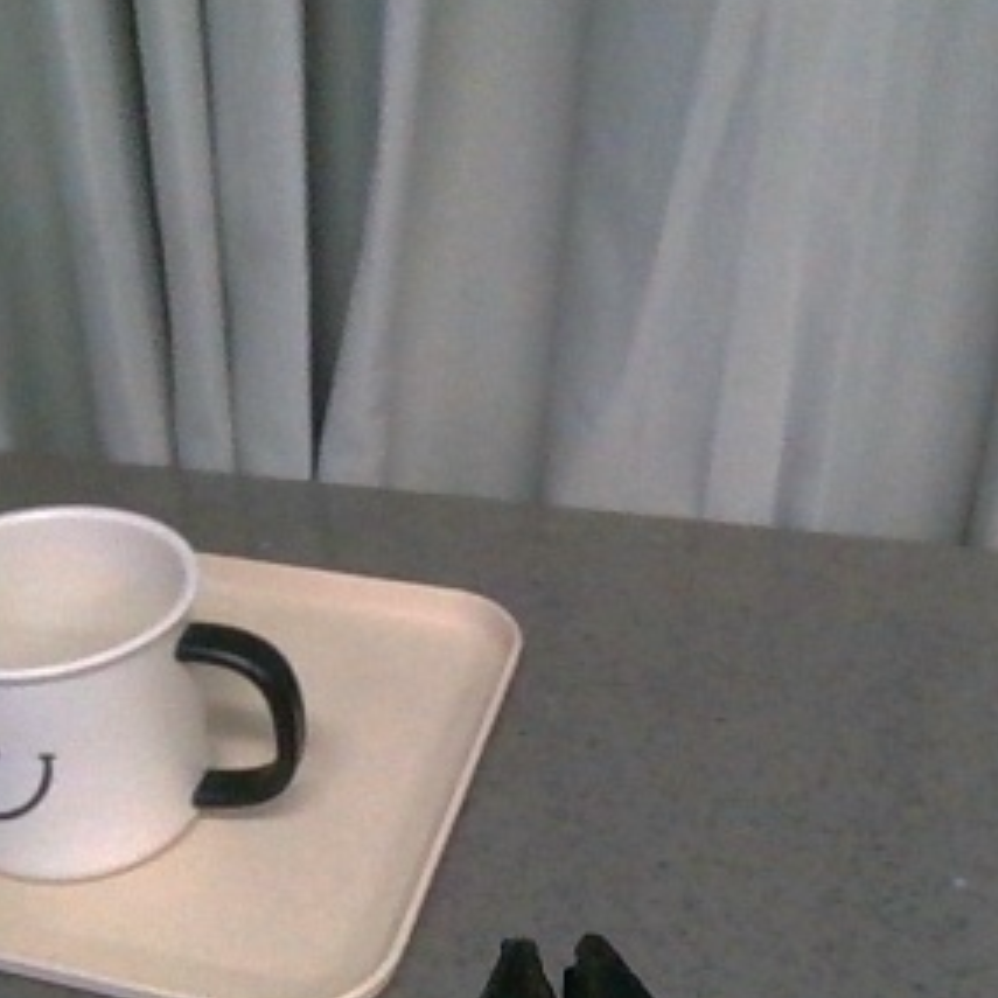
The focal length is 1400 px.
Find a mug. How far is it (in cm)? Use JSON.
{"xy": [61, 688], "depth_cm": 37.8}
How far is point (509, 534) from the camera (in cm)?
62.5
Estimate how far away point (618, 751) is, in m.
0.488
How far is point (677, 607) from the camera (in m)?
0.571
